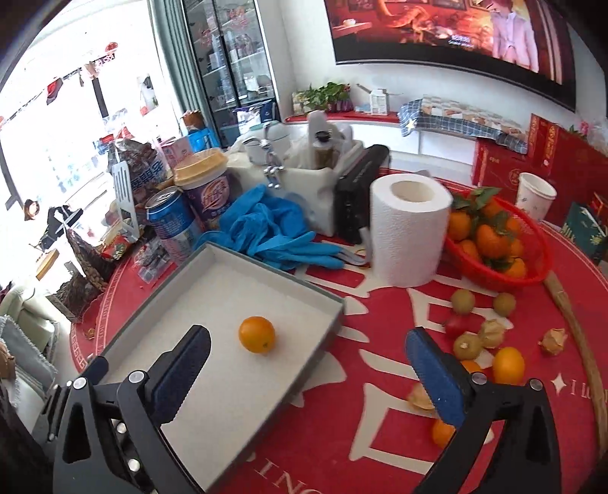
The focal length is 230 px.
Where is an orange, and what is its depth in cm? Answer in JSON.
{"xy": [256, 331], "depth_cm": 19.1}
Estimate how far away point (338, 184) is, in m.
0.25
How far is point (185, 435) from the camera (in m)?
0.15
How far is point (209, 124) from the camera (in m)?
2.02
